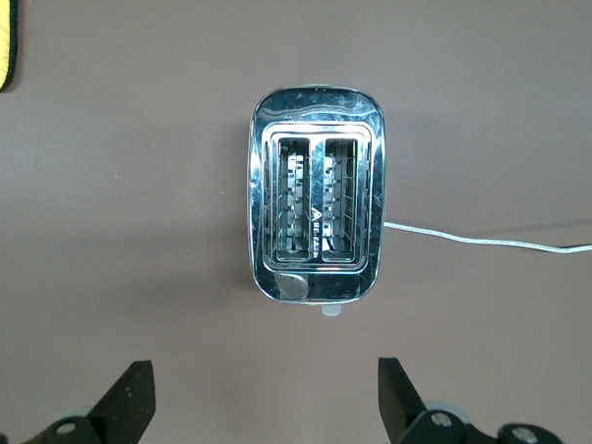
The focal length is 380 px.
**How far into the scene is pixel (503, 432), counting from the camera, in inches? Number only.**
3.9

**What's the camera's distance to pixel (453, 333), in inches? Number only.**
25.2

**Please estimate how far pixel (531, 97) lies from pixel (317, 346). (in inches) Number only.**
20.6

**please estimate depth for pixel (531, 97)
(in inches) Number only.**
23.3

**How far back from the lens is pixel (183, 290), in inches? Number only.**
24.7

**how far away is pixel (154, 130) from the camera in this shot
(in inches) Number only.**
23.5

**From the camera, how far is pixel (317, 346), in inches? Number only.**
25.3

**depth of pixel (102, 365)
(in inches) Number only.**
25.4

